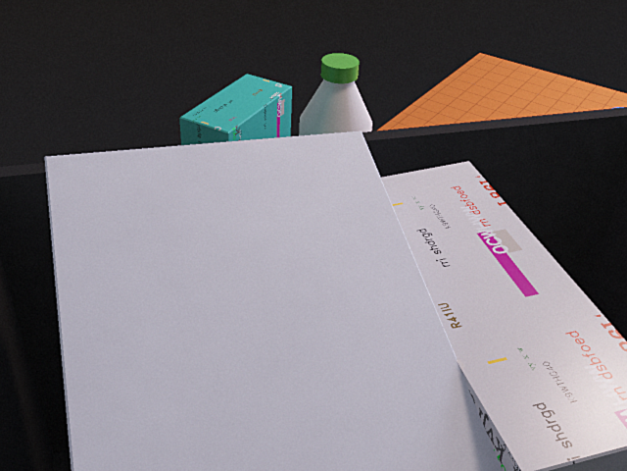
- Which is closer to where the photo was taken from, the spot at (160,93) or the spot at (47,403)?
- the spot at (47,403)
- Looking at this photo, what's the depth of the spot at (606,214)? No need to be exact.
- 48 cm
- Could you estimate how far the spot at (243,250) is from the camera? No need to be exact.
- 28 cm
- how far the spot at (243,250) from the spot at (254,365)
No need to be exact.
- 5 cm
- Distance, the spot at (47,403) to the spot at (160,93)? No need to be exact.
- 235 cm
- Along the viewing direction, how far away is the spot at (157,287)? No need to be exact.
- 26 cm
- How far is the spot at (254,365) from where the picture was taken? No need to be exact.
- 25 cm
